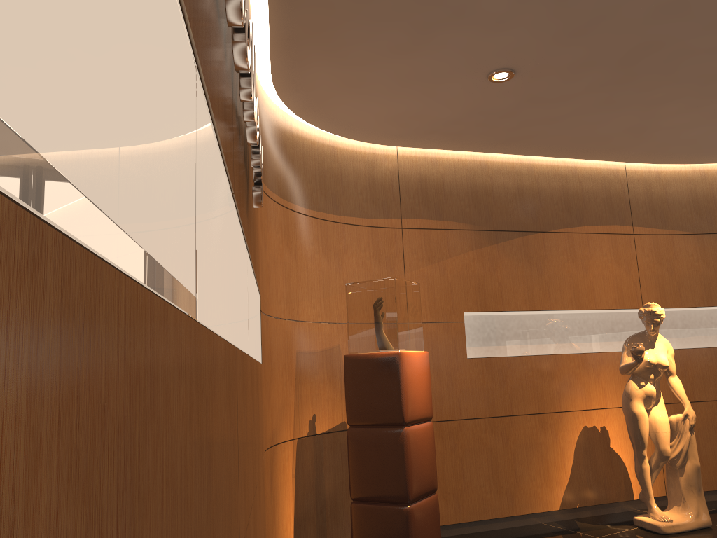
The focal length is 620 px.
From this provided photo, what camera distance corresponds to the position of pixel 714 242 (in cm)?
634

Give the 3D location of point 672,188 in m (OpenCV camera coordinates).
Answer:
(3.23, -0.83, 6.40)

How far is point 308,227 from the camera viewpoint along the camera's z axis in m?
4.84

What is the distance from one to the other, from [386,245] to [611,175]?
2571 millimetres

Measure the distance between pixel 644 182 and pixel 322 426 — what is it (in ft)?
13.7

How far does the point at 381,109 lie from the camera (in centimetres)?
467

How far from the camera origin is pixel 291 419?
4323 millimetres

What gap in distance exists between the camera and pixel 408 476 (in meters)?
3.98

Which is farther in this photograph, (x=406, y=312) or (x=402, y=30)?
(x=406, y=312)

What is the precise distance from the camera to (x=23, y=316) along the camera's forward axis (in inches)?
11.0

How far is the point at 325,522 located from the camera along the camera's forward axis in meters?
4.54

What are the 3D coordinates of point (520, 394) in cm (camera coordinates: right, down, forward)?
(144, 111, 551)

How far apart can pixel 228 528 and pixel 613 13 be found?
3473mm

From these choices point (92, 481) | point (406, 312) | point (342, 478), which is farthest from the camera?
point (342, 478)

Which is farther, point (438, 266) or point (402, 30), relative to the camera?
point (438, 266)

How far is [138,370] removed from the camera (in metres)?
0.50

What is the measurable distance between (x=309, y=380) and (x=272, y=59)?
226 centimetres

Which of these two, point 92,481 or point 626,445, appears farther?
point 626,445

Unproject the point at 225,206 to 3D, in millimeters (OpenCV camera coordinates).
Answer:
(-309, -146, 1446)

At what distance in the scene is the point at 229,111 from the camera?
157 centimetres

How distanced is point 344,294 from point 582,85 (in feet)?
7.76

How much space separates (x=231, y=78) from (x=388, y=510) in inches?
124

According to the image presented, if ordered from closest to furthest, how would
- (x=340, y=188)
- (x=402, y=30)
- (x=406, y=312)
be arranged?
(x=402, y=30) < (x=406, y=312) < (x=340, y=188)
